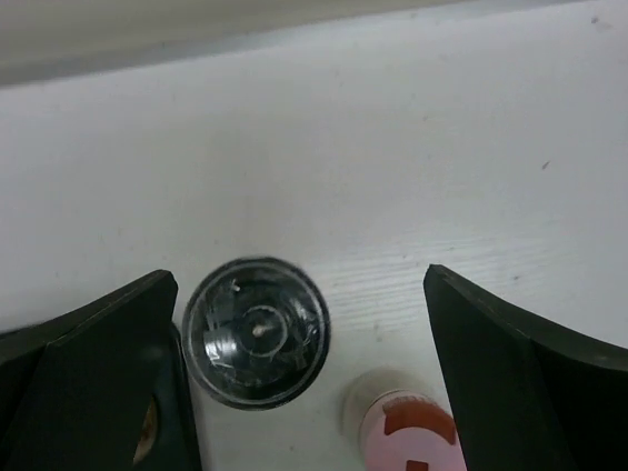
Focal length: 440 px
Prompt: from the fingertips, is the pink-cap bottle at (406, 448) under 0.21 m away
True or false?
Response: True.

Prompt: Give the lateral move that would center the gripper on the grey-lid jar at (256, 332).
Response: Roughly 19 mm left for the grey-lid jar at (256, 332).

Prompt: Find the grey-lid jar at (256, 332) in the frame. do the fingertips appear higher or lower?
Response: The fingertips are higher in the frame.

